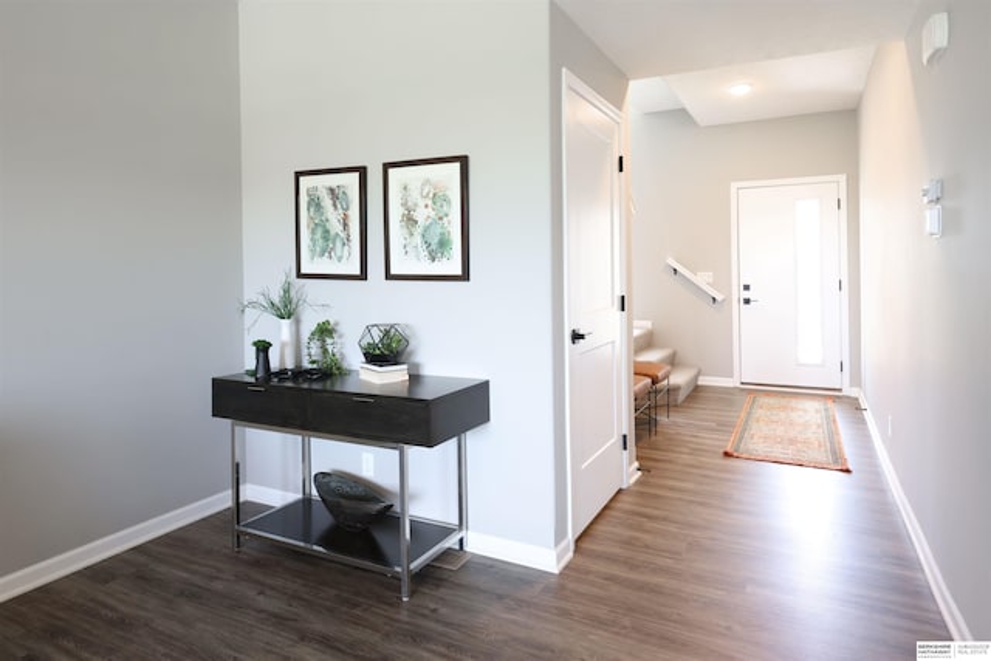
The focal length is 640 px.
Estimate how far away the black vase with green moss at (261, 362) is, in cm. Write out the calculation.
Edge pixels: (262, 339), (262, 381)
Actual size ~ 19.6 cm
Size in pixels = 381 - 339 = 42 px
Distance from the camera = focal length * actual size / size in pixels = 640 * 19.6 / 42 = 298.7 cm
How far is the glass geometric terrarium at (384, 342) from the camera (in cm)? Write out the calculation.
Edge pixels: (358, 344), (409, 344)
Actual size ~ 23.6 cm
Size in pixels = 409 - 358 = 51 px
Distance from the camera = focal length * actual size / size in pixels = 640 * 23.6 / 51 = 296.2 cm
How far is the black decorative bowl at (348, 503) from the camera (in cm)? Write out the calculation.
Edge pixels: (321, 500), (391, 500)
Actual size ~ 31.6 cm
Size in pixels = 391 - 321 = 70 px
Distance from the camera = focal length * actual size / size in pixels = 640 * 31.6 / 70 = 288.9 cm
